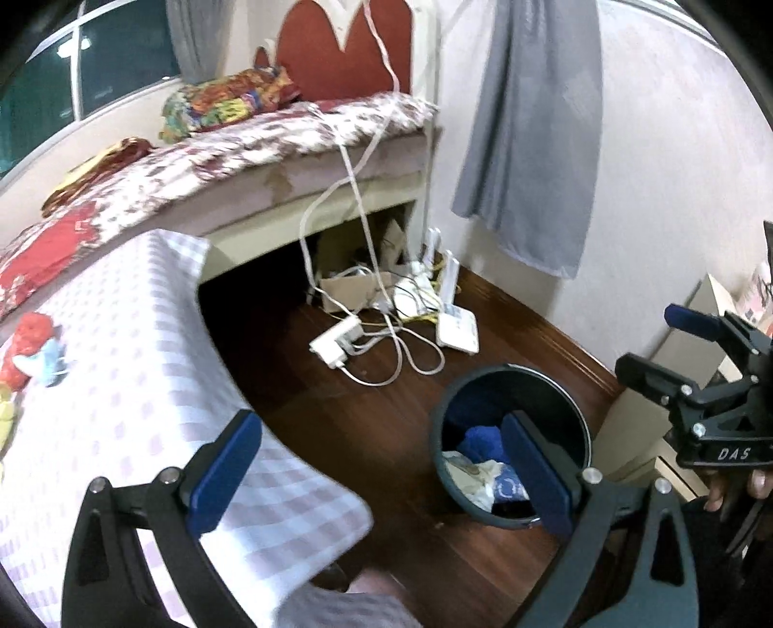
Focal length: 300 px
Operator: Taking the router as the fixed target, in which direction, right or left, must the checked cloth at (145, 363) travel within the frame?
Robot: right
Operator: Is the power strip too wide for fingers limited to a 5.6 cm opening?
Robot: yes
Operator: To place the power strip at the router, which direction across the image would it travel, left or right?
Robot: right
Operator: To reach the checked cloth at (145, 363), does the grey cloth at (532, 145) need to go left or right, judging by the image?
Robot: left
